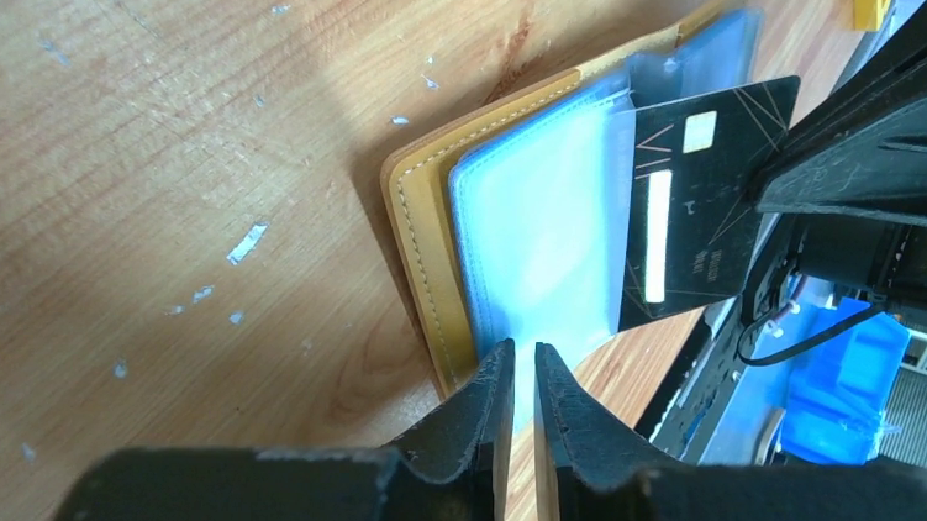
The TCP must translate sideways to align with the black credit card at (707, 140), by 51 mm right.
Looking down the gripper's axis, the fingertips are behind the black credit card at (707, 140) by 43 mm.
